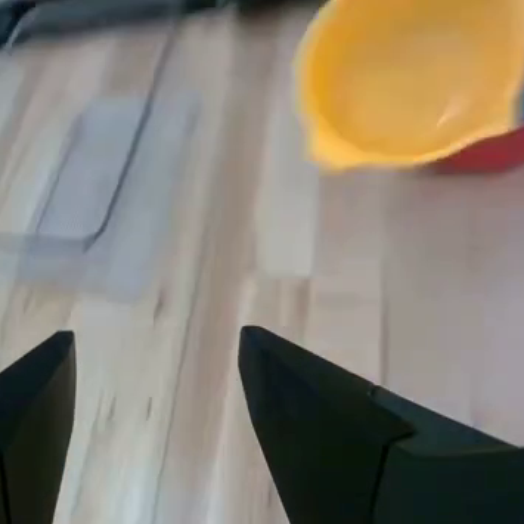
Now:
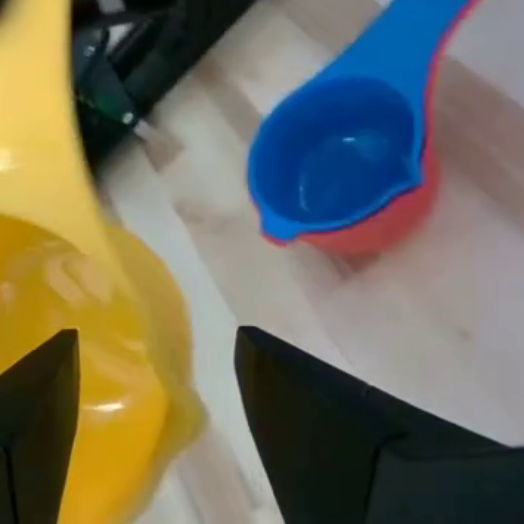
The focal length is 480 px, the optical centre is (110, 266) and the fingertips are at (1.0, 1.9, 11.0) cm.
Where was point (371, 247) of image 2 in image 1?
[468, 171]
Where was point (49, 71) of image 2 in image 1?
out of view
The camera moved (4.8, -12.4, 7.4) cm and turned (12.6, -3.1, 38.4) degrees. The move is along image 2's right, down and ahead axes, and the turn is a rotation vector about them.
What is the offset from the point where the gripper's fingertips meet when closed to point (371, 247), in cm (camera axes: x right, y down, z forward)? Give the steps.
Match in image 1: (468, 171)
Lens distortion: small
With the camera's turn undone = (468, 171) rotated by (-12.6, 3.1, -38.4) degrees = (381, 67)
Parallax in y = 67 − 247 = -180 px
Pixels from centre = 67 − 266 = -199 px
Depth = (focal length × move down − pixels from centre × move ahead) ÷ parallax = (480 × (-12.4) − (-199) × 7.4) ÷ (-180) = (-5952 − (-1472.6)) ÷ (-180) = -4479.4 ÷ (-180) = 24.9 cm
Right of the camera = (x − centre x) × depth ÷ focal length = (371 − 110) × 24.9 ÷ 480 = 13.5 cm
Down from the camera = (y − centre y) × depth ÷ focal length = (247 − 266) × 24.9 ÷ 480 = -1.0 cm
Offset = (right, down, depth) − fingertips = (13.5, -1.0, 24.9) − (1.0, 1.9, 11.0) = (12.5, -2.9, 13.9) cm
Would closing now pinch that exact spot? no
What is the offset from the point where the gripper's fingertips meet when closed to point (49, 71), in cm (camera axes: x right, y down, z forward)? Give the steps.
Match in image 1: out of view, so can't triangulate
Depth by eye ≈ 9.6 cm
Right of the camera = (x − centre x) × depth ÷ focal length = (49 − 110) × 9.6 ÷ 480 = -1.2 cm
Down from the camera = (y − centre y) × depth ÷ focal length = (71 − 266) × 9.6 ÷ 480 = -3.9 cm
Offset = (right, down, depth) − fingertips = (-1.2, -3.9, 9.6) − (1.0, 1.9, 11.0) = (-2.2, -5.8, -1.4) cm
Would closing now pinch that exact spot? no
